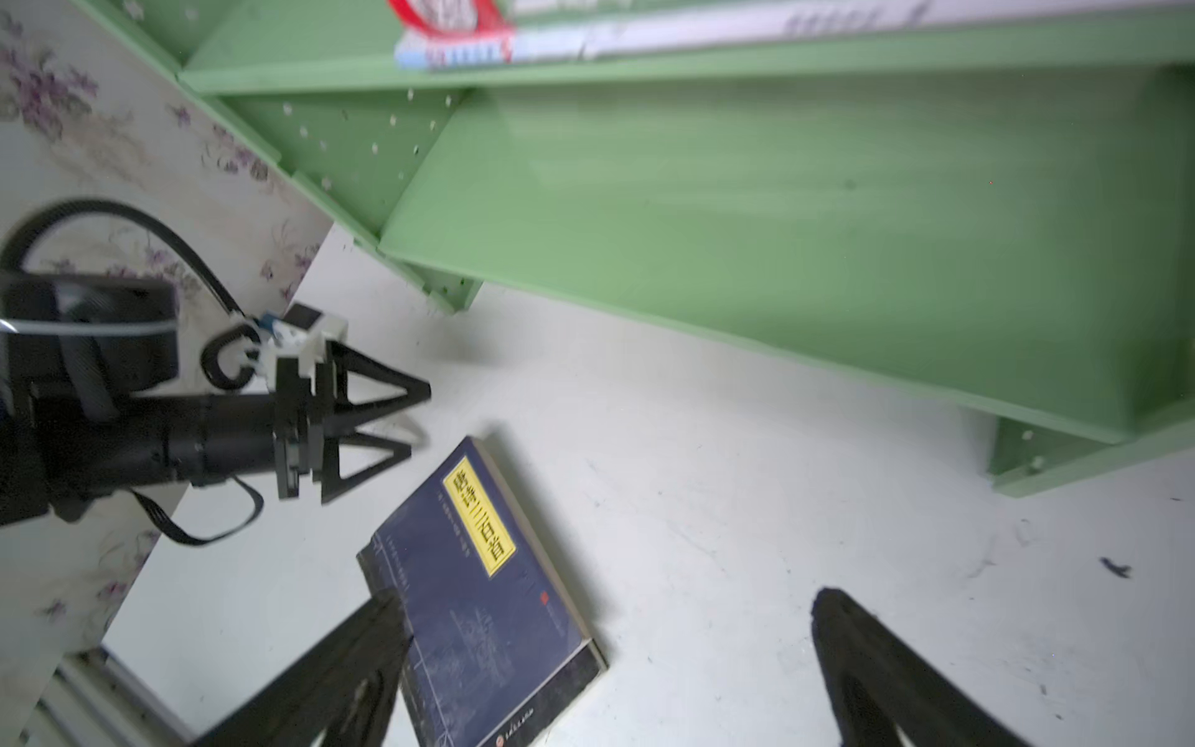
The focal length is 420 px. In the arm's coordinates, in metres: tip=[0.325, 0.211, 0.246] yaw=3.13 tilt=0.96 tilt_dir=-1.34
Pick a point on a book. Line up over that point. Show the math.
Book: at (504, 660)
Going straight down, the gripper lands at: (713, 598)
Error right in the image ≈ -0.153 m
Error up in the image ≈ -0.039 m
Image right, in the arm's axes = (cos(yaw), sin(yaw)) = (cos(3.13), sin(3.13)) = (-1.000, 0.012)
Image up, in the arm's axes = (-sin(yaw), cos(yaw)) = (-0.012, -1.000)
Move = error right * image right + error up * image up = -0.153 * (-1.000, 0.012) + (-0.039) * (-0.012, -1.000) = (0.153, 0.037) m
Goal = tip + move = (0.325, 0.211) + (0.153, 0.037) = (0.478, 0.248) m
Distance to move = sqrt(0.153^2 + 0.037^2) = 0.157 m
Already lined up (within 0.02 m)? 0.157 >= 0.02, so no
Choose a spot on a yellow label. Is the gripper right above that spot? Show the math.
Yellow label: at (479, 517)
Going straight down, the gripper lands at: (713, 598)
Error right in the image ≈ -0.186 m
Error up in the image ≈ 0.056 m
Image right, in the arm's axes = (cos(yaw), sin(yaw)) = (cos(3.13), sin(3.13)) = (-1.000, 0.012)
Image up, in the arm's axes = (-sin(yaw), cos(yaw)) = (-0.012, -1.000)
Move = error right * image right + error up * image up = -0.186 * (-1.000, 0.012) + 0.056 * (-0.012, -1.000) = (0.185, -0.058) m
Goal = tip + move = (0.325, 0.211) + (0.185, -0.058) = (0.510, 0.153) m
Distance to move = sqrt(0.185^2 + (-0.058)^2) = 0.194 m
Lined up (within 0.02 m)? 0.194 >= 0.02, so no
